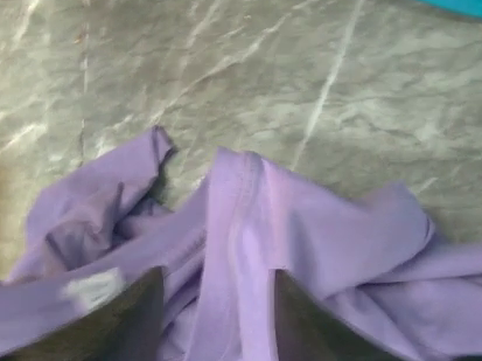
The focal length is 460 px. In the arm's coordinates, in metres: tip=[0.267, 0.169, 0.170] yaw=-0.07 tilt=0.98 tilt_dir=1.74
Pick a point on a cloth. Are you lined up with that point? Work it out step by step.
Cloth: at (432, 300)
Where the gripper would land if it went straight down: (309, 266)
Gap right in the picture ≈ 0.071 m
Gap up in the picture ≈ -0.016 m
Picture right, in the arm's axes = (cos(yaw), sin(yaw)) = (cos(-0.07), sin(-0.07)) = (0.998, -0.070)
Picture up, in the arm's axes = (-sin(yaw), cos(yaw)) = (0.070, 0.998)
Move = gap right * picture right + gap up * picture up = 0.071 * (0.998, -0.070) + (-0.016) * (0.070, 0.998) = (0.070, -0.021) m
New position = tip + move = (0.267, 0.169) + (0.070, -0.021) = (0.337, 0.148) m
Distance to move = sqrt(0.070^2 + (-0.021)^2) = 0.073 m
Lined up (within 0.02 m)? 0.073 >= 0.02, so no
